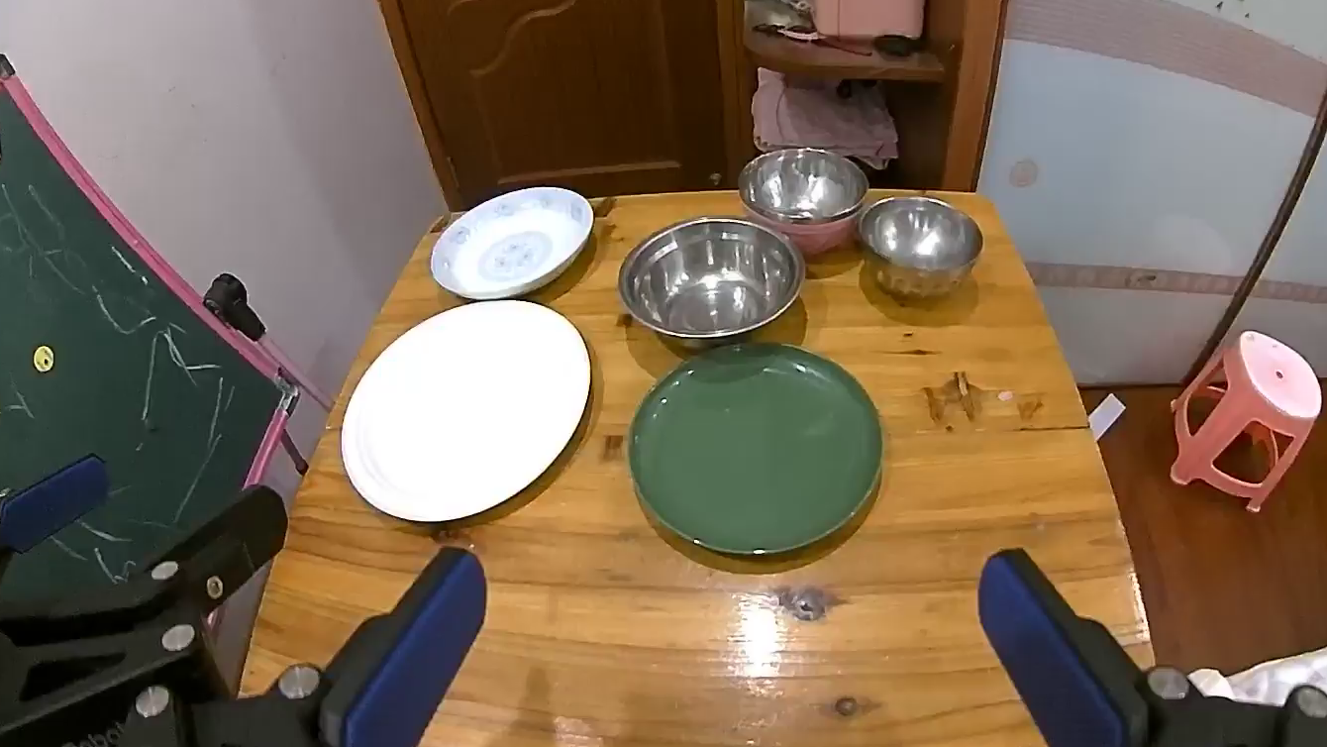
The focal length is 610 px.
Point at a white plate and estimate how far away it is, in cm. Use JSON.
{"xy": [458, 417], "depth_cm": 47.0}
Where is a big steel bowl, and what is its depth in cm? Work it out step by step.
Pixel: (705, 279)
Edges: (621, 298), (802, 261)
Apparent size = sqrt((802 - 621)^2 + (298 - 261)^2) = 185 px
True size ≈ 15.1 cm
Depth = focal length * true size / apparent size = 610 * 15.1 / 185 = 49.8 cm
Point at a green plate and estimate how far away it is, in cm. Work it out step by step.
Pixel: (760, 445)
Edges: (629, 449), (881, 449)
Apparent size = 881 - 629 = 252 px
True size ≈ 17.6 cm
Depth = focal length * true size / apparent size = 610 * 17.6 / 252 = 42.6 cm
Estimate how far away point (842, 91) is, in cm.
118.2
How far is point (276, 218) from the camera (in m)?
0.933
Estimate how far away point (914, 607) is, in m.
0.350
